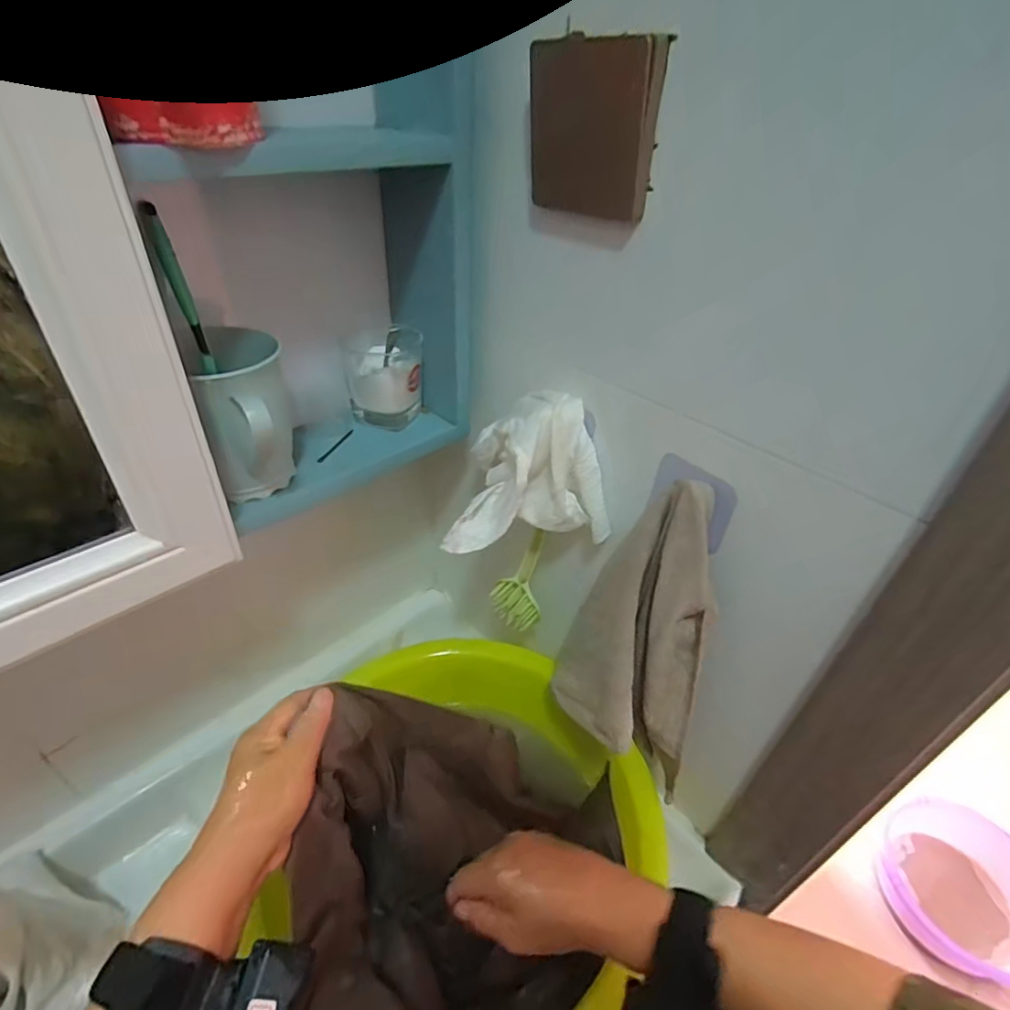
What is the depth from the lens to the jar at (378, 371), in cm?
47.0
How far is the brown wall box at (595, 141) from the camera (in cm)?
32.2
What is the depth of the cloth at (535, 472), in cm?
43.8
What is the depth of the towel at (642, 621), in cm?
41.8
